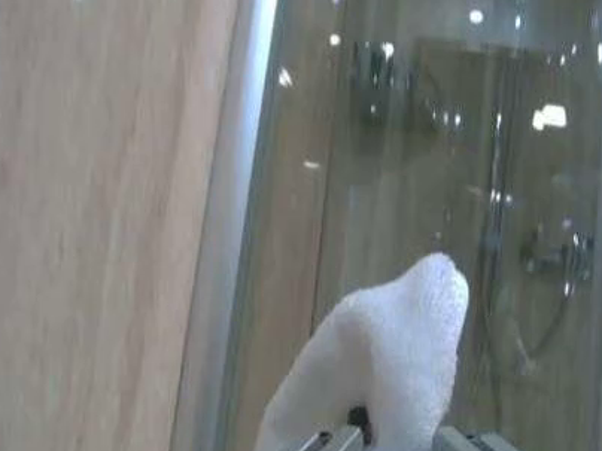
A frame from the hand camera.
Query: Checking: how far is the spot at column 188, row 101 from my camera right now? (Unit: mm) Answer in JSON.
Result: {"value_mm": 379}
Query: which one closer to camera, the towel at column 376, row 369 or the spot at column 20, row 442? Answer in JSON.
Result: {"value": "towel at column 376, row 369"}
Query: Check whether the distance from the camera to the spot at column 435, row 338 exceeds 100 mm. Answer in JSON.
Result: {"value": true}
Query: camera to the spot at column 140, row 441 distance pls
(Unit: mm) Answer in JSON.
Result: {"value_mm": 360}
Query: Estimate how far from the lens the spot at column 218, row 393 is. (Unit: mm) Answer in JSON.
Result: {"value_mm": 415}
Query: Tell me: the spot at column 233, row 426 or the spot at column 36, row 375, which is nearer the camera? Answer in JSON.
Result: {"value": "spot at column 36, row 375"}
